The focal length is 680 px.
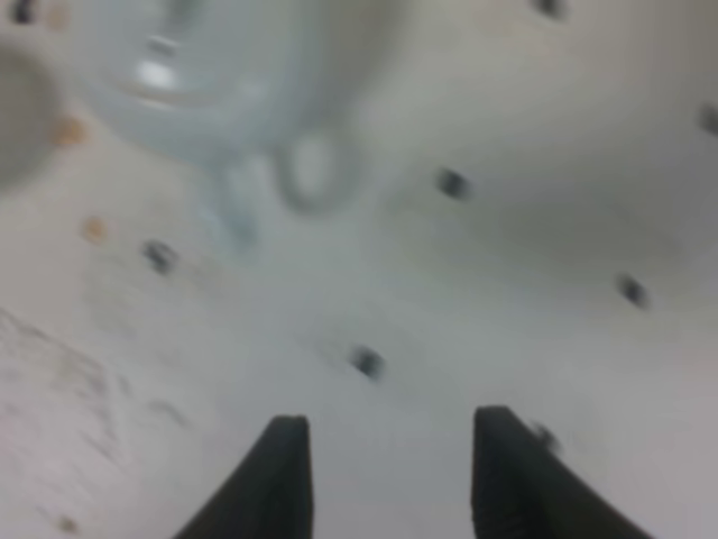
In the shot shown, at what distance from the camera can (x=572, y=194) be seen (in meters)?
0.24

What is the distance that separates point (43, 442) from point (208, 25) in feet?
0.53

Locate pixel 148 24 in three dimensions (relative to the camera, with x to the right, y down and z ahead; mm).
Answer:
(-75, -86, 241)

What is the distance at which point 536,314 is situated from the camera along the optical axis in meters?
0.25

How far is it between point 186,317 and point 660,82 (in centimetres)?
18.8

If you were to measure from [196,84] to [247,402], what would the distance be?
11.5 centimetres

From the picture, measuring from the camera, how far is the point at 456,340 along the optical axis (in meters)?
0.25

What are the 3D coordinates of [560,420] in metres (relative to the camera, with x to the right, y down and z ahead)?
(0.072, 0.054, 0.251)

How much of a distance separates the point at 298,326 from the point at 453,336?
56mm

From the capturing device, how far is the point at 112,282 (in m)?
0.25

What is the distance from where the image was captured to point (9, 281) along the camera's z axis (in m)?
0.25

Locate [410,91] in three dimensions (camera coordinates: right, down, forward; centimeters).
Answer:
(1.7, -6.4, 24.3)

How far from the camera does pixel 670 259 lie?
0.808 feet

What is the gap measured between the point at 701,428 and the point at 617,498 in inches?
1.56

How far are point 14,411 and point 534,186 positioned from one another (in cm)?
20.5

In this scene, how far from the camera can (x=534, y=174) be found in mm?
245

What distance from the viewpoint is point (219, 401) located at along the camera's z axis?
0.25 metres

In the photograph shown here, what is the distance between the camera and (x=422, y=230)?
246 millimetres
